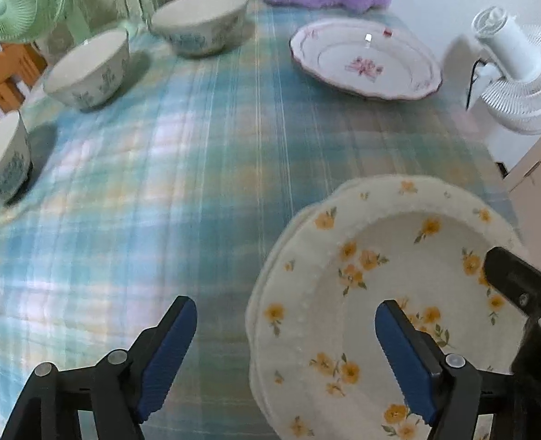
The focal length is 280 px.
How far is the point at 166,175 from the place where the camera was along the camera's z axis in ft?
0.791

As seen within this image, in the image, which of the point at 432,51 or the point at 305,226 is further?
the point at 432,51

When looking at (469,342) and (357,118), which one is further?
(357,118)

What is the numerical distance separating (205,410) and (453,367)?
16.3 cm

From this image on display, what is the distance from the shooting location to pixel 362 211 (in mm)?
169

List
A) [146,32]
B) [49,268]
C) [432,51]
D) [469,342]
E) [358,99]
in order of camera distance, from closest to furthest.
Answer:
[469,342]
[49,268]
[358,99]
[146,32]
[432,51]

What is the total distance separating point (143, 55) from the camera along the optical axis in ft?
1.130

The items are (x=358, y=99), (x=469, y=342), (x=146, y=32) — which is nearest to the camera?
(x=469, y=342)

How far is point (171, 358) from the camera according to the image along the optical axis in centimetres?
8.3

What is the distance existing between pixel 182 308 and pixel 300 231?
8.8 cm

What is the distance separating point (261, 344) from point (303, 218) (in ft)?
0.258

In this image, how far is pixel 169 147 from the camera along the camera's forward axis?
25.5 centimetres

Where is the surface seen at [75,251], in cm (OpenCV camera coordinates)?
(-18.0, 2.8, 21.4)

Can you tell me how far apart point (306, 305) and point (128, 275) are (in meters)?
0.143

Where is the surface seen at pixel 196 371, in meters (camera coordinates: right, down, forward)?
(-0.052, 0.104, 0.171)

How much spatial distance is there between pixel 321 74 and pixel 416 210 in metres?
0.159

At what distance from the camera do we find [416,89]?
252 millimetres

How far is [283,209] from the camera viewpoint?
0.718 ft

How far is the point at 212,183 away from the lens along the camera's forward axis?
0.234 m

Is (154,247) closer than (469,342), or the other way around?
(469,342)

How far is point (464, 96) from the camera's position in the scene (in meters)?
0.482

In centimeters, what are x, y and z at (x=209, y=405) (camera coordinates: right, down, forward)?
(-4.3, 12.6, 16.0)

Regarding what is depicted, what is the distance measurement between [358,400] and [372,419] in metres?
0.016
